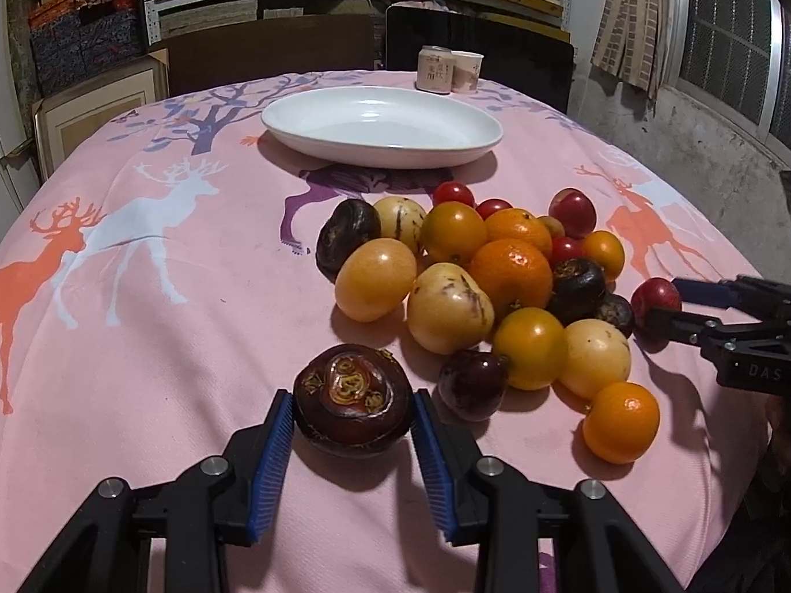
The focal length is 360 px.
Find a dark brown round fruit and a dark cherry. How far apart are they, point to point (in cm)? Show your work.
Dark brown round fruit: at (354, 405), depth ≈ 10.8 cm
Dark cherry: at (472, 379), depth ≈ 12.8 cm
Gap in the image plane ≈ 4.5 cm
Depth gap = 12.8 − 10.8 = 2.0 cm
Straight-line distance = √(gap in the image plane² + depth gap²) = √(4.5² + 2.0²) = 4.9 cm
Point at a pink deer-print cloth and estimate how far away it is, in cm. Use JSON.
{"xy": [162, 295], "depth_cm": 17.5}
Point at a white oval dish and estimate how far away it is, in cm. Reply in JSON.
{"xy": [367, 126], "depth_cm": 37.0}
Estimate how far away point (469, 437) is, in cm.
8.7
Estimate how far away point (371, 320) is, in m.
0.167
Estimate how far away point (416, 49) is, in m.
1.112
